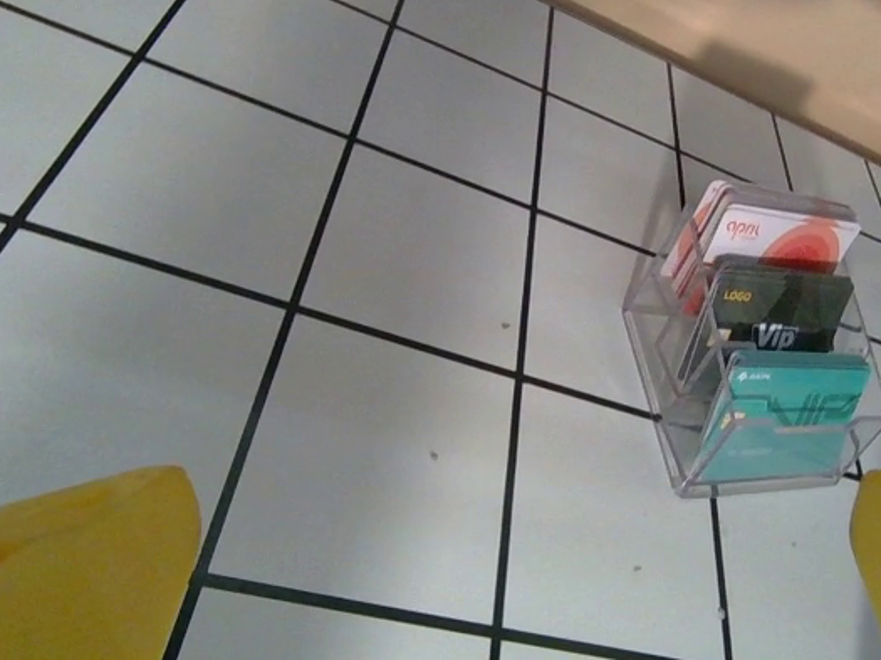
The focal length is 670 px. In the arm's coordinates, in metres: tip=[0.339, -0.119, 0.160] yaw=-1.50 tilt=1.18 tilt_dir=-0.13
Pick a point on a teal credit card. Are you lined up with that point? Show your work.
Teal credit card: pixel (779, 424)
Going straight down, the gripper lands at: (299, 651)
Error right in the image ≈ 0.179 m
Error up in the image ≈ 0.093 m
Image right, in the arm's axes = (cos(yaw), sin(yaw)) = (cos(-1.50), sin(-1.50)) = (0.071, -0.997)
Image up, in the arm's axes = (-sin(yaw), cos(yaw)) = (0.997, 0.071)
Move = error right × image right + error up × image up = 0.179 × (0.071, -0.997) + 0.093 × (0.997, 0.071) = (0.105, -0.172) m
Goal = tip + move = (0.339, -0.119) + (0.105, -0.172) = (0.444, -0.291) m
Length of the move = √(0.105² + (-0.172)²) = 0.202 m
Lined up (within 0.02 m)? 0.202 ≥ 0.02, so no
